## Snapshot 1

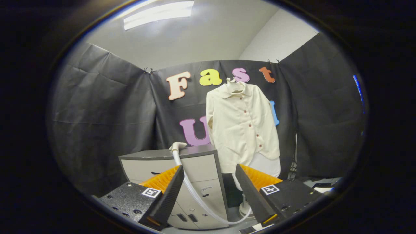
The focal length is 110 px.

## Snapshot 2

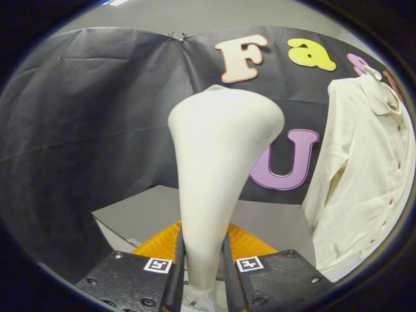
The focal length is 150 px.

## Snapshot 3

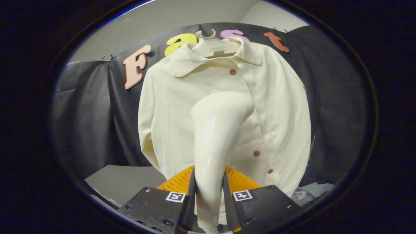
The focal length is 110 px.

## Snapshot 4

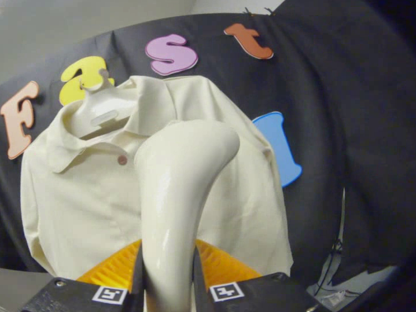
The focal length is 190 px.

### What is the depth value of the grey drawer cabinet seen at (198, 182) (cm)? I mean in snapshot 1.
44.6 cm

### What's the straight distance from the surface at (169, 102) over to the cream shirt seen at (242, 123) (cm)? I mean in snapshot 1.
76.2 cm

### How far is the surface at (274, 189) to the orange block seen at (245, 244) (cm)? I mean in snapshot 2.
56.8 cm

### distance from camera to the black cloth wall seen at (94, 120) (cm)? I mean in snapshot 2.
47.3 cm

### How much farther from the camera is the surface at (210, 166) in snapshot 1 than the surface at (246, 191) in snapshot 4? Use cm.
19.7 cm

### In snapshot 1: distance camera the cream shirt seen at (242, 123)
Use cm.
64.8 cm

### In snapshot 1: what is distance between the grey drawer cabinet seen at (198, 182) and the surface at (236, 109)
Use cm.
53.7 cm

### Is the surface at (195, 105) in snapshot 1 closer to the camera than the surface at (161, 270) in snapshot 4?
nope

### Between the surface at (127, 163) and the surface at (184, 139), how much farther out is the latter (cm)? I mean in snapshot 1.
57.5 cm

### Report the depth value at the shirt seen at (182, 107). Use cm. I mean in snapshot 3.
21.5 cm

